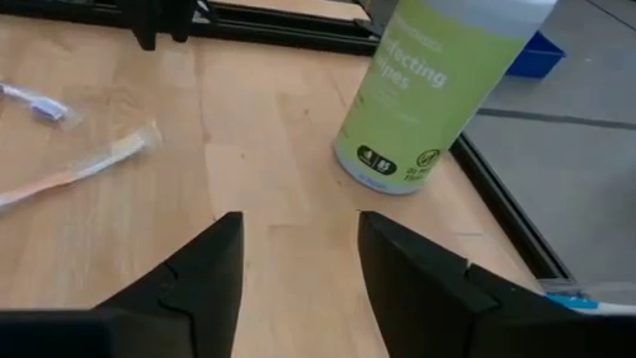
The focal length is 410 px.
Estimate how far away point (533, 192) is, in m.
1.92
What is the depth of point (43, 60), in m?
0.45
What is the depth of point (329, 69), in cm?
57.5
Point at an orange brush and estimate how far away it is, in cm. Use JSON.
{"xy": [31, 189], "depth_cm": 32.5}
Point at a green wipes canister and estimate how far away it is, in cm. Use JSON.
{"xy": [443, 66], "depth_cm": 31.9}
